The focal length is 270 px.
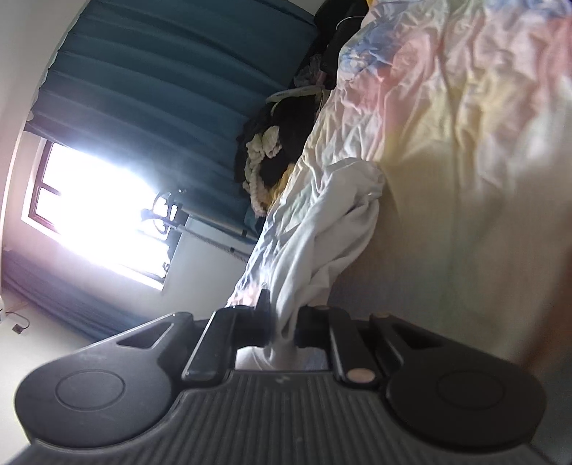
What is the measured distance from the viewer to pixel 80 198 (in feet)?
5.29

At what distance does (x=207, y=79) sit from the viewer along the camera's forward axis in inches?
59.68

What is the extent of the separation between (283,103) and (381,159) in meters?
1.12

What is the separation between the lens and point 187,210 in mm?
1434

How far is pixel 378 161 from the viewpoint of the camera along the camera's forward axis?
16.78 inches

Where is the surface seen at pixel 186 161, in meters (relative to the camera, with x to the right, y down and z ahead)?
(-0.645, -0.460, 1.638)

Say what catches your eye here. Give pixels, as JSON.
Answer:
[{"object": "bright window", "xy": [95, 208]}]

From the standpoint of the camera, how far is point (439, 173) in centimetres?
29.1

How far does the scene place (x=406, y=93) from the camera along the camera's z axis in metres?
0.42

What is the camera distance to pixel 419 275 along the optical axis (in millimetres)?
266

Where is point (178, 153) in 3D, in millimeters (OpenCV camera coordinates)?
(-693, -515, 1609)

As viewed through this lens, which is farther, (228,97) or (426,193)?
(228,97)

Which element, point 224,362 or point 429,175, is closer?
point 224,362

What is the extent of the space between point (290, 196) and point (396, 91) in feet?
1.27

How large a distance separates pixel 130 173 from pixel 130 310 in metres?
1.09

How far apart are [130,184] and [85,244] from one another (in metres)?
0.65

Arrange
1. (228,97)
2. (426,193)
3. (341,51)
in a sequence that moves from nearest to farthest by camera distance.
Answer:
1. (426,193)
2. (341,51)
3. (228,97)

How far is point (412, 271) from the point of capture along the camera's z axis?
27.7cm
